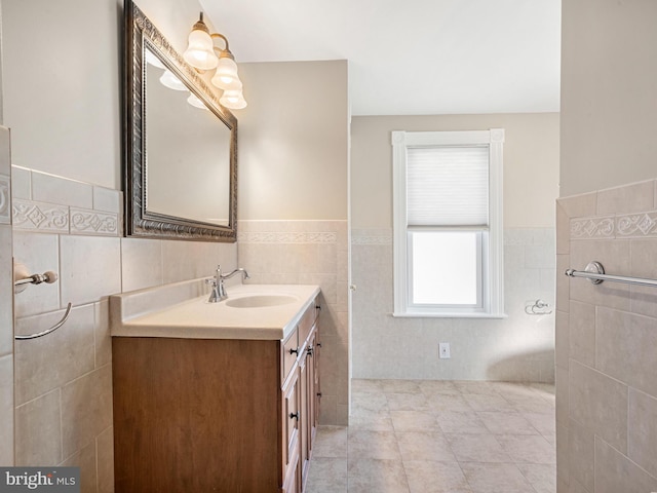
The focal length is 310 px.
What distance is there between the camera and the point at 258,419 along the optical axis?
0.94 metres

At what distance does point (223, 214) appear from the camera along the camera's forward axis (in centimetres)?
185

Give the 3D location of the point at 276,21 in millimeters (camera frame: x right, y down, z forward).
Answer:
(-285, -1241, 1710)

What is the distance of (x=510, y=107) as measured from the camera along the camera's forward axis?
263 centimetres

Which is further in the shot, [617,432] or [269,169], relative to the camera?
[269,169]

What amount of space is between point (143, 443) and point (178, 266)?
67 centimetres

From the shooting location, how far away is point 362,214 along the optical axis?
2.78m

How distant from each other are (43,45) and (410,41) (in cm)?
177

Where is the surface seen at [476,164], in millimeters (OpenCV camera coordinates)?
(1307, -719, 2736)

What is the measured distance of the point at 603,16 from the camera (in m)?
1.01

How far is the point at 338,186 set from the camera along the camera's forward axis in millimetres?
2051

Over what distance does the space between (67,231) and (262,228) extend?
1.29 m

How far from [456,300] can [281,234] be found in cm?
176

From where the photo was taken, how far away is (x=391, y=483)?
155 centimetres

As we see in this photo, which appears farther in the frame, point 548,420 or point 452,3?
point 548,420

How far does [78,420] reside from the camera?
863mm

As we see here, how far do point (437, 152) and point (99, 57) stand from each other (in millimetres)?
2482

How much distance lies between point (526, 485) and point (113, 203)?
87.6 inches

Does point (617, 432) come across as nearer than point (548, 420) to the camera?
Yes

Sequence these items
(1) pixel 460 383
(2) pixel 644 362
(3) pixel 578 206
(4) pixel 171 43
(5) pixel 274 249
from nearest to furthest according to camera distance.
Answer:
(2) pixel 644 362 < (3) pixel 578 206 < (4) pixel 171 43 < (5) pixel 274 249 < (1) pixel 460 383

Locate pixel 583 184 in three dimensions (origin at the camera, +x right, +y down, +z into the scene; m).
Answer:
(0.91, -0.22, 1.11)

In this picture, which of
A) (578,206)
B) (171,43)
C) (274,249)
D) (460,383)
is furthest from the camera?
(460,383)

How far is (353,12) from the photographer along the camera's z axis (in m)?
1.64
